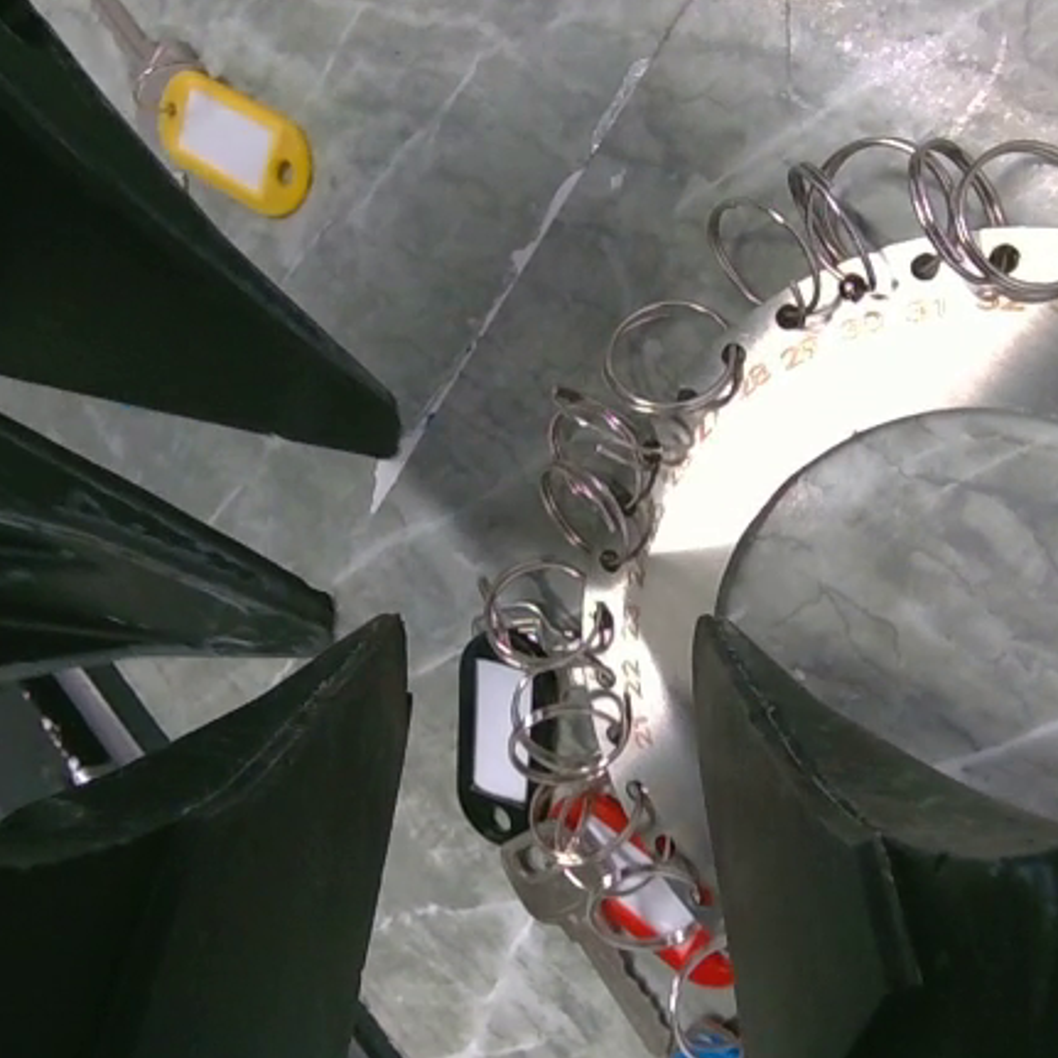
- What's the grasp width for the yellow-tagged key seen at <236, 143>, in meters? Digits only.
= 0.022
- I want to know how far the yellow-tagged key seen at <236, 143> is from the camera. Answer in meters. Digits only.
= 0.220
